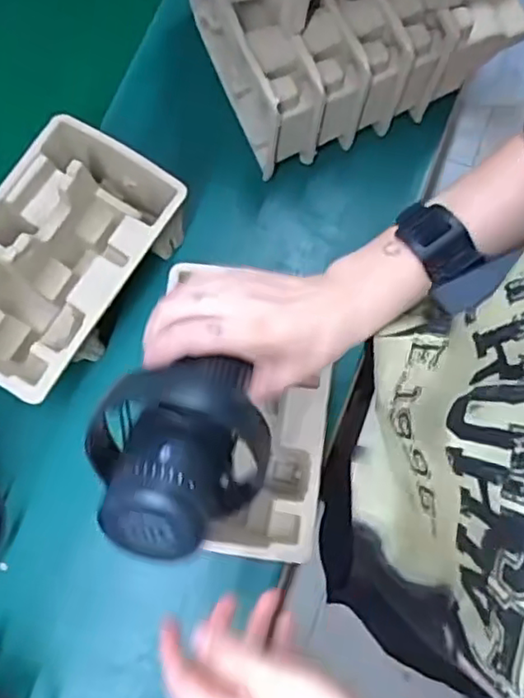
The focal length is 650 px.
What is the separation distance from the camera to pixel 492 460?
28.4 centimetres

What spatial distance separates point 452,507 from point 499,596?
0.209 feet

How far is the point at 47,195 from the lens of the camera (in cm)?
57.7

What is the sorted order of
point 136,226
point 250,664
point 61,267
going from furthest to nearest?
point 61,267
point 136,226
point 250,664

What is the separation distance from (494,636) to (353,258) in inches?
9.56

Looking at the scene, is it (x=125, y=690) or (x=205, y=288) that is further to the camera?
(x=125, y=690)

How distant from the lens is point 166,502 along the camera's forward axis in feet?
0.995

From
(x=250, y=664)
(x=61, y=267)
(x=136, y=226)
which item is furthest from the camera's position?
(x=61, y=267)

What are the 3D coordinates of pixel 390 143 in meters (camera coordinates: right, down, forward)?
(0.138, -0.223, 0.687)

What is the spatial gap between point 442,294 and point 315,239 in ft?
0.923

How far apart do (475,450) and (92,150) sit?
447 millimetres

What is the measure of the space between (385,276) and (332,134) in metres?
0.284

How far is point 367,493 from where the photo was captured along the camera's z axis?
0.441 metres

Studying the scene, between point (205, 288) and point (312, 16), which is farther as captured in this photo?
point (312, 16)

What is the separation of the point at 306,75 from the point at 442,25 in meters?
0.130

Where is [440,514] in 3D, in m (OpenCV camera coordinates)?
(0.092, 0.084, 0.343)

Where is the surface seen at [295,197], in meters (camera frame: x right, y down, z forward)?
(0.034, -0.161, 0.669)

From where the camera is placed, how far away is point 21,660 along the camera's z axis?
57.9cm

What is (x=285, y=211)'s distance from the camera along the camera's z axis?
0.660 meters

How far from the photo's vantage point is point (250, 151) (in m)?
0.671

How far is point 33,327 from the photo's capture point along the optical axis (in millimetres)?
618

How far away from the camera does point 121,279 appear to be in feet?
1.786

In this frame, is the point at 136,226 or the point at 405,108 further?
the point at 405,108
